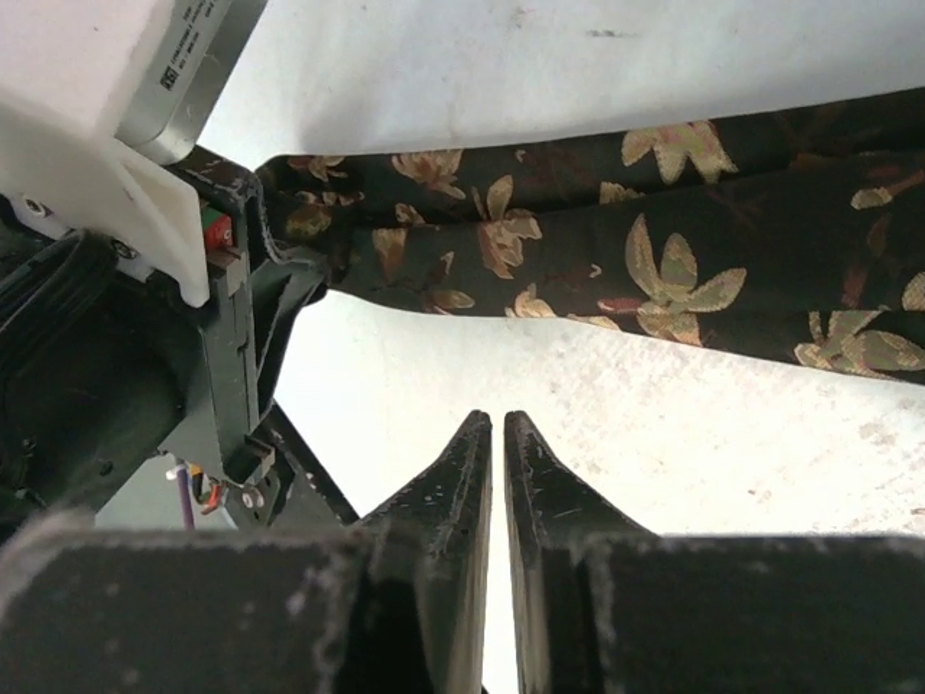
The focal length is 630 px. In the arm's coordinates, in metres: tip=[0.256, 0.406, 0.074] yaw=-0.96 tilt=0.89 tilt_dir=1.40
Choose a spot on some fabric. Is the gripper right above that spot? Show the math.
Fabric: pixel (856, 237)
Where the gripper would land: (631, 357)
Offset right in the picture: about 0.061 m
Offset up in the picture: about 0.044 m
Picture right, in the arm's axes = (cos(yaw), sin(yaw)) = (cos(-0.96), sin(-0.96)) = (0.574, -0.819)
Picture up, in the arm's axes = (-sin(yaw), cos(yaw)) = (0.819, 0.574)
Move = offset right * picture right + offset up * picture up = 0.061 * (0.574, -0.819) + 0.044 * (0.819, 0.574) = (0.071, -0.025) m
Target = tip + move = (0.256, 0.406) + (0.071, -0.025) = (0.327, 0.381) m
Length of the move = sqrt(0.071^2 + (-0.025)^2) = 0.075 m
Lined up (within 0.02 m)? 0.075 >= 0.02, so no
